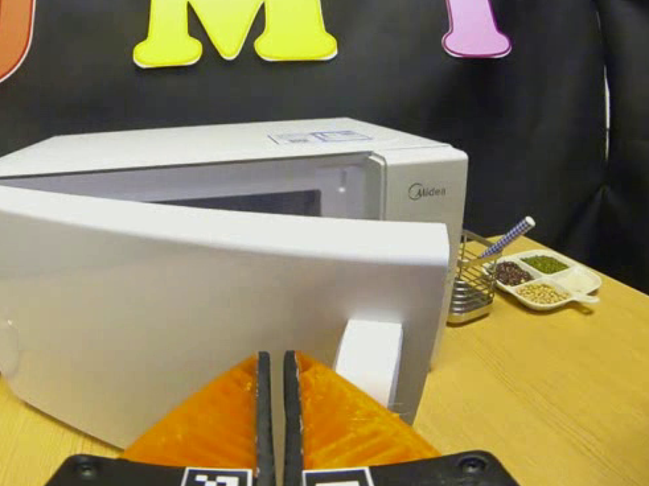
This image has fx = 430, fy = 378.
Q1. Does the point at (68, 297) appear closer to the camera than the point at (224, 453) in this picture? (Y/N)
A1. N.

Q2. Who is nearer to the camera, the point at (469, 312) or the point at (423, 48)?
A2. the point at (469, 312)

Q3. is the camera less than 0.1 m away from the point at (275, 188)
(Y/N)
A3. N.

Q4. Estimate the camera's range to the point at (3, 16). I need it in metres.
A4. The camera is 0.427 m from the point at (3, 16).

